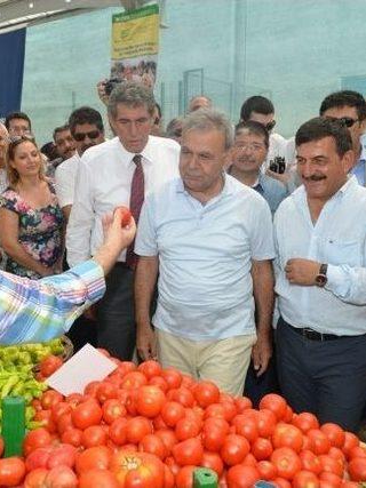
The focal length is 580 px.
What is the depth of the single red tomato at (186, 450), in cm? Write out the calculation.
Edges: (172, 451), (204, 451)
Actual span: about 8.6 cm
Apparent span = 204 - 172 = 32 px
Depth = focal length * actual span / apparent span = 580 * 8.6 / 32 = 155.9 cm
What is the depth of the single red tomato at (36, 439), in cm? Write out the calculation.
Edges: (23, 451), (53, 436)
Actual span: about 9.6 cm
Apparent span = sqrt((53 - 23)^2 + (451 - 436)^2) = 34 px
Depth = focal length * actual span / apparent span = 580 * 9.6 / 34 = 163.8 cm
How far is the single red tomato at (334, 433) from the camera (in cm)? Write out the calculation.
Edges: (324, 423), (342, 446)
Actual span: about 8.7 cm
Apparent span = sqrt((342 - 324)^2 + (446 - 423)^2) = 29 px
Depth = focal length * actual span / apparent span = 580 * 8.7 / 29 = 174.0 cm
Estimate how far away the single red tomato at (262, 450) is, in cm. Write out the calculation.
Edges: (262, 437), (262, 460)
Actual span: about 6.4 cm
Apparent span = 460 - 437 = 23 px
Depth = focal length * actual span / apparent span = 580 * 6.4 / 23 = 161.4 cm
